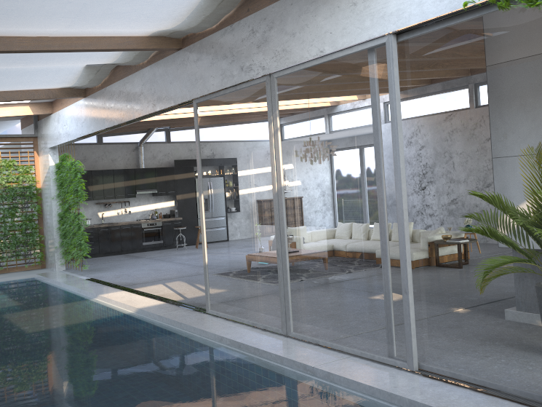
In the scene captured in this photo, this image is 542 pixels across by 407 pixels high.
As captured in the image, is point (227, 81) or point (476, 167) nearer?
point (476, 167)

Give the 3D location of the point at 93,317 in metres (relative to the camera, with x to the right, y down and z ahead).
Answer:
(-2.43, 1.55, 8.95)

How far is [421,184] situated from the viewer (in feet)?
16.8

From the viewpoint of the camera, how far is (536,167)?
4.23 meters

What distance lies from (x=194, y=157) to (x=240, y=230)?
39.6 ft

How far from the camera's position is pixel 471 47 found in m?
4.60

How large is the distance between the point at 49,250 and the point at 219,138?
861 cm

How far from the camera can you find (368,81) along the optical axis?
5.42m

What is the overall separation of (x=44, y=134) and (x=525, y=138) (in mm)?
12498

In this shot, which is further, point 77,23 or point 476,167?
point 77,23

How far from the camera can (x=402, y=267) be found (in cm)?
523

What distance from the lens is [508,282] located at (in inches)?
176

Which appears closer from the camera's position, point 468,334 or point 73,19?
point 468,334

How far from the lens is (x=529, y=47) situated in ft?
13.8

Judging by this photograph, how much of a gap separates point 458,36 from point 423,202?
1.30 metres

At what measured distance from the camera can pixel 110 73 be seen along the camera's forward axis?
10.8 metres

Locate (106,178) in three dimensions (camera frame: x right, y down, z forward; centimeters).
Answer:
(-442, -67, 1744)

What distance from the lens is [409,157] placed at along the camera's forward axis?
205 inches

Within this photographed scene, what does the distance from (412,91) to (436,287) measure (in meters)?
1.57

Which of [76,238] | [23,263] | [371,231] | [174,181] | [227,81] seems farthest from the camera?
[174,181]

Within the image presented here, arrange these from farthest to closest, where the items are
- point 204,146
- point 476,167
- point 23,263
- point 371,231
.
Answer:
point 23,263, point 204,146, point 371,231, point 476,167

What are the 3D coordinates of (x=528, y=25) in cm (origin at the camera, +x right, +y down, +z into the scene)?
(170, -117, 419)

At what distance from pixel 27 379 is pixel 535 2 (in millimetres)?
5258
